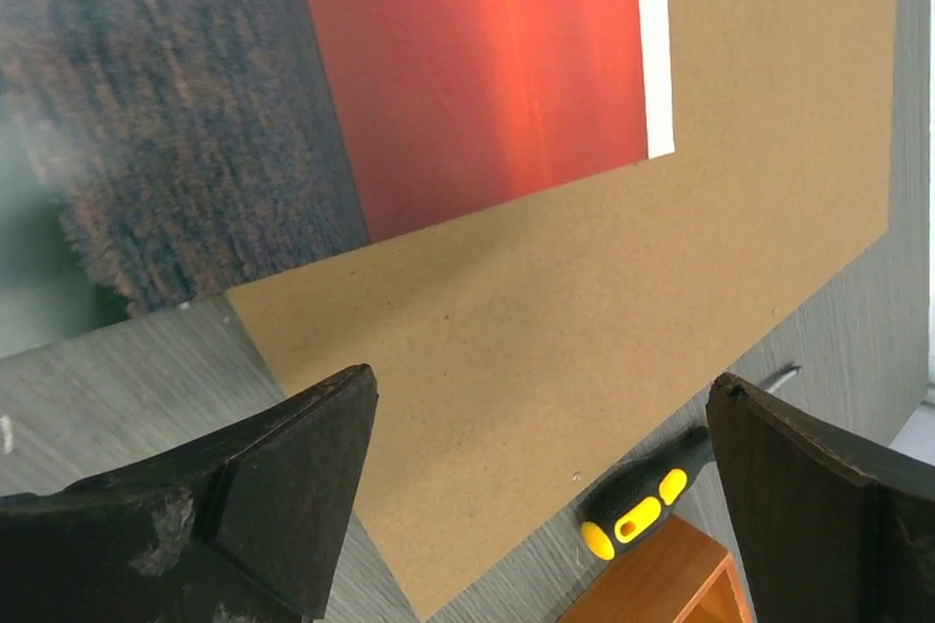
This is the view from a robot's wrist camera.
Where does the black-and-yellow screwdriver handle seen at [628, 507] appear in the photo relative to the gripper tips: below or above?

Below

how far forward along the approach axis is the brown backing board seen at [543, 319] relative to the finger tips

6.9 centimeters

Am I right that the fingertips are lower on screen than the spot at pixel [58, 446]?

No

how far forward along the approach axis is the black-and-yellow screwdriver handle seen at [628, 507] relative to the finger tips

2.3 centimeters

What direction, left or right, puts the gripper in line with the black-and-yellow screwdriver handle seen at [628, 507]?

Right

